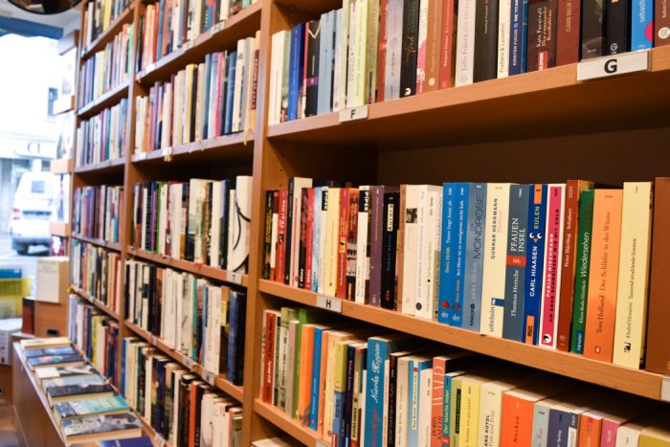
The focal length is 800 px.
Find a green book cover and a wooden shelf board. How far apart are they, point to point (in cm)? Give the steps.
Green book cover: pixel (582, 270), depth ~ 97.3 cm
Wooden shelf board: pixel (491, 346), depth ~ 105.9 cm
Offset across the image ~ 14.1 cm
Depth offset = 105.9 - 97.3 = 8.6 cm
Total distance = sqrt(offset across the image**2 + depth offset**2) = sqrt(14.1**2 + 8.6**2) = 16.5 cm
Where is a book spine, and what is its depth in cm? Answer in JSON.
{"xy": [603, 274], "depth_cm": 95.4}
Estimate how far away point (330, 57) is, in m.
1.376
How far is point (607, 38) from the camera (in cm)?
96.8
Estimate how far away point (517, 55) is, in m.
1.054
